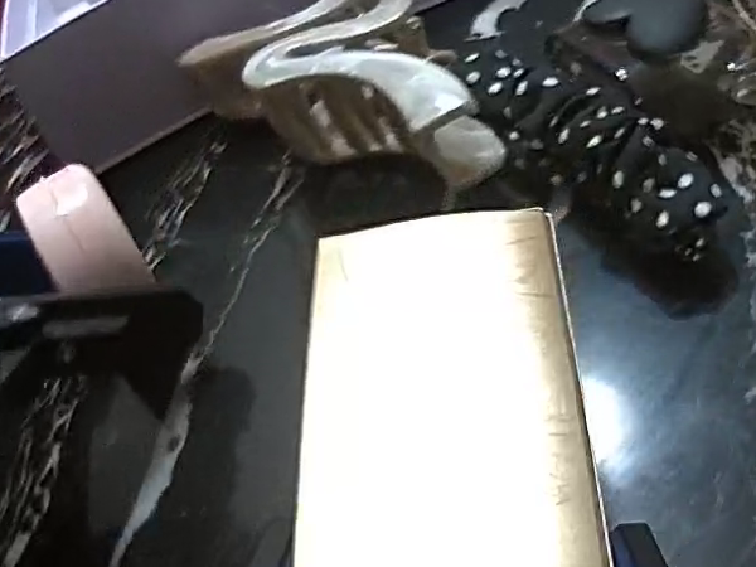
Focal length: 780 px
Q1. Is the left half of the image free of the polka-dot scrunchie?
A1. yes

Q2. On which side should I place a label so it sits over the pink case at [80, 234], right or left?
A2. left

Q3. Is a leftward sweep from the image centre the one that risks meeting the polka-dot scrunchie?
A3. no

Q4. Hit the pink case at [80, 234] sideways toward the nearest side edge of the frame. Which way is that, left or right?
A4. left

